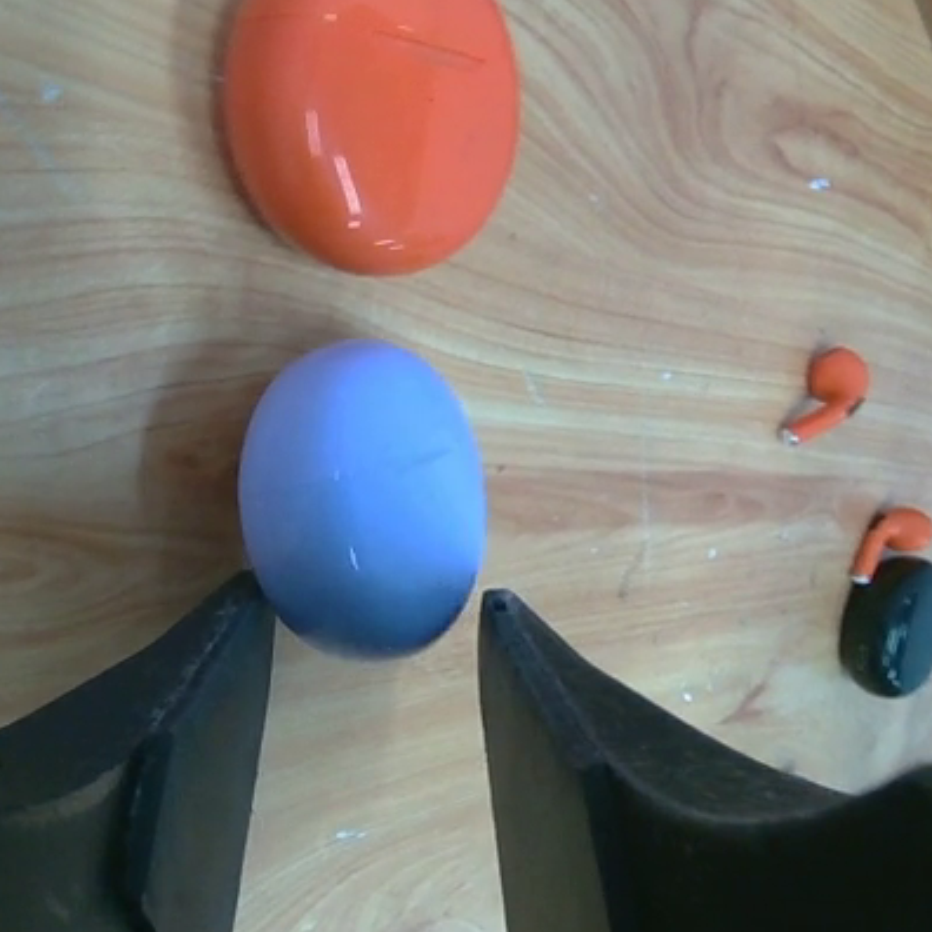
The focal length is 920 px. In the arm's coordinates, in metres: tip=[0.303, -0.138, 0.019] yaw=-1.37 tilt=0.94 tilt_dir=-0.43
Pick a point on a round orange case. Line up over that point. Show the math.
Round orange case: pixel (368, 57)
Where the gripper would land: (365, 602)
Error right in the image ≈ -0.009 m
Error up in the image ≈ 0.079 m
Image right, in the arm's axes = (cos(yaw), sin(yaw)) = (cos(-1.37), sin(-1.37)) = (0.199, -0.980)
Image up, in the arm's axes = (-sin(yaw), cos(yaw)) = (0.980, 0.199)
Move = error right × image right + error up × image up = -0.009 × (0.199, -0.980) + 0.079 × (0.980, 0.199) = (0.076, 0.025) m
Goal = tip + move = (0.303, -0.138) + (0.076, 0.025) = (0.379, -0.113) m
Distance to move = √(0.076² + 0.025²) = 0.080 m
Lined up before moving (within 0.02 m)? 0.080 ≥ 0.02, so no
